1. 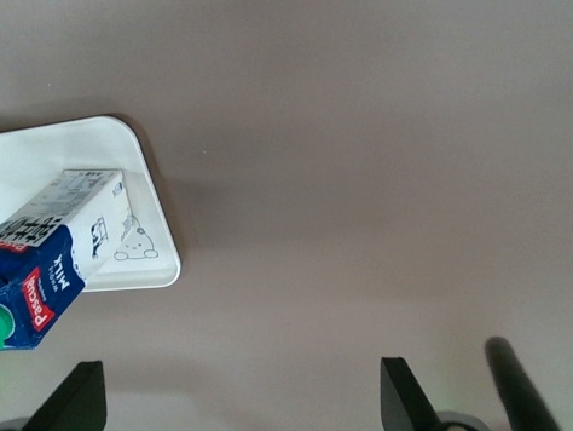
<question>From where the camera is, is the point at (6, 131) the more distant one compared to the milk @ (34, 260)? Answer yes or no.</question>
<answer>Yes.</answer>
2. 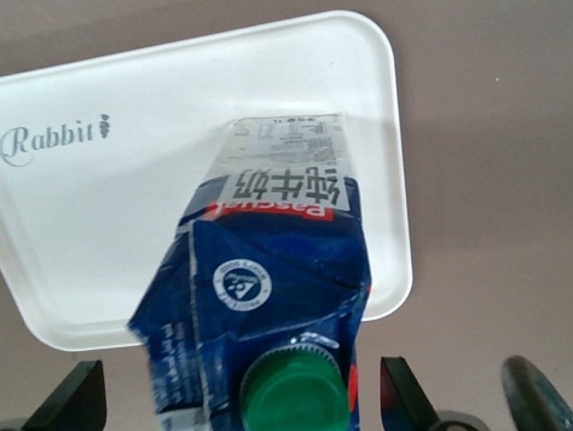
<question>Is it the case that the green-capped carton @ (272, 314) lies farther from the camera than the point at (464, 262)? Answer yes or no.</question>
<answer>No.</answer>
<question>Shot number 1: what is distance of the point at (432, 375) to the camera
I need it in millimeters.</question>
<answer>600mm.</answer>
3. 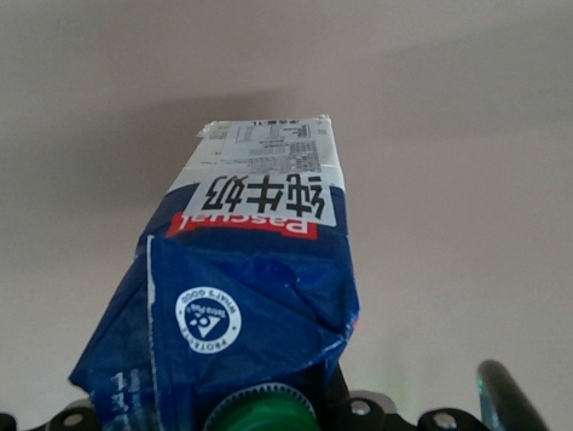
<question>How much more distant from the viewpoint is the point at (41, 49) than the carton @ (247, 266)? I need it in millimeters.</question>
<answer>240mm.</answer>
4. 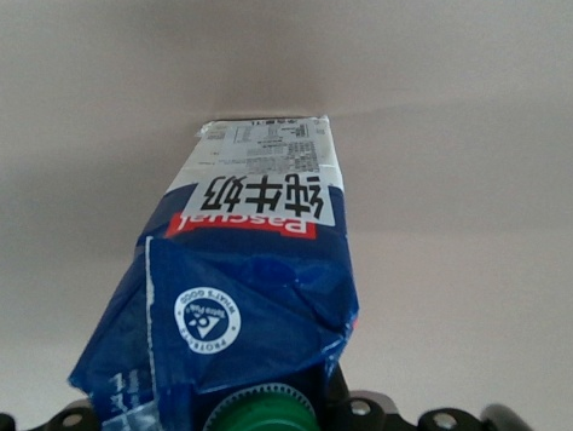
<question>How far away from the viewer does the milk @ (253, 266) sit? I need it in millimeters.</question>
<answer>126mm.</answer>
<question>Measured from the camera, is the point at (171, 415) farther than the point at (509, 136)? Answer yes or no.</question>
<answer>No.</answer>
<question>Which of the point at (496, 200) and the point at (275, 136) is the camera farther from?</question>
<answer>The point at (496, 200).</answer>
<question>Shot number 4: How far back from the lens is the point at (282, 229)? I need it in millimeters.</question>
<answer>144mm.</answer>
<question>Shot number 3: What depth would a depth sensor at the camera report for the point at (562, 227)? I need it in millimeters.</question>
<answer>482mm.</answer>
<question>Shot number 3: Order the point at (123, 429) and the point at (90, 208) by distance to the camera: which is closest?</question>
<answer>The point at (123, 429).</answer>
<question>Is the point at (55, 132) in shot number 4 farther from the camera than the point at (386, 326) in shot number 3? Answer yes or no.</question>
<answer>No.</answer>
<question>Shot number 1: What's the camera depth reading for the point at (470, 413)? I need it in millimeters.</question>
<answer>626mm.</answer>
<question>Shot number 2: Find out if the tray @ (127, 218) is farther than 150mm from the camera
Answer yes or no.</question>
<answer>Yes.</answer>
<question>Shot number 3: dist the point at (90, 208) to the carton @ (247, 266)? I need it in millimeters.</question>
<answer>372mm.</answer>
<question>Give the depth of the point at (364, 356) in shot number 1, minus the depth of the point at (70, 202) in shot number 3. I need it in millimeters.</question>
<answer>152mm.</answer>
